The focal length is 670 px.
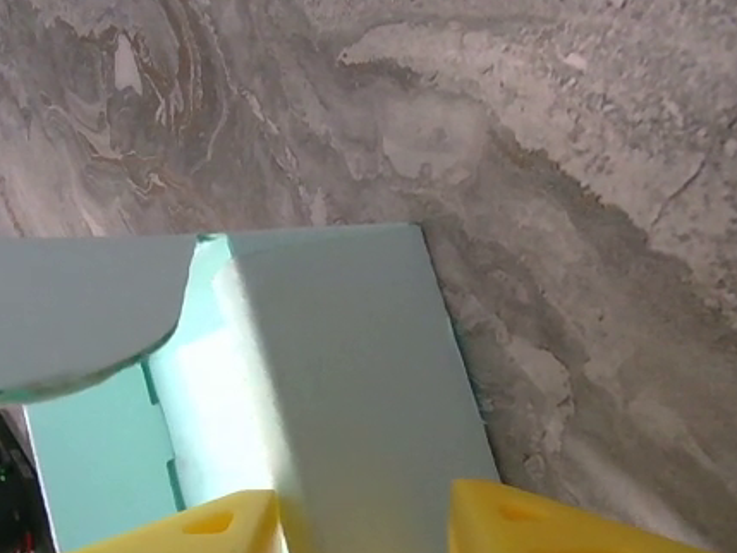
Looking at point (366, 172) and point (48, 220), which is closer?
point (366, 172)

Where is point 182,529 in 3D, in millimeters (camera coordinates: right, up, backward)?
(-21, -29, -77)

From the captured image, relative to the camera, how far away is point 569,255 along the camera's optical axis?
9.9 cm

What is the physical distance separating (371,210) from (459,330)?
0.097 ft

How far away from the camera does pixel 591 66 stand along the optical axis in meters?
0.090

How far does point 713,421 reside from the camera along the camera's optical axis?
0.088 meters

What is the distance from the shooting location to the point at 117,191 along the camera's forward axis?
237 millimetres

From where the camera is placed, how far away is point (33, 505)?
0.477 metres

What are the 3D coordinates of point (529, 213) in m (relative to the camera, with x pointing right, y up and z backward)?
(0.025, 0.010, -0.102)

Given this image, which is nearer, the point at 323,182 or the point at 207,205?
the point at 323,182

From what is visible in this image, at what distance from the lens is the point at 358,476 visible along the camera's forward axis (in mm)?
97

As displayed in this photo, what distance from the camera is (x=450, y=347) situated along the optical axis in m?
0.116

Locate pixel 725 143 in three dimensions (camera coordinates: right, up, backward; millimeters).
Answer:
(42, 16, -79)

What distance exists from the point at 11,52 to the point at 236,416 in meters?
0.234

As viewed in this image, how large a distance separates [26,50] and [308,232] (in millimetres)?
248

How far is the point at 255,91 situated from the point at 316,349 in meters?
0.079

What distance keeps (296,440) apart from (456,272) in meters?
0.042

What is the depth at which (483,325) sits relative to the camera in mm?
115

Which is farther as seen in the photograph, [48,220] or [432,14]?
[48,220]

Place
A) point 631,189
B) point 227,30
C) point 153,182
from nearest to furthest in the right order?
point 631,189 → point 227,30 → point 153,182

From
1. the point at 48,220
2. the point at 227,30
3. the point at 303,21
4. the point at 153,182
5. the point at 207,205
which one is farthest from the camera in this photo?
the point at 48,220

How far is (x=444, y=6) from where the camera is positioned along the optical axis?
0.349 feet

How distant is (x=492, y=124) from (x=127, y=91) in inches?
5.85
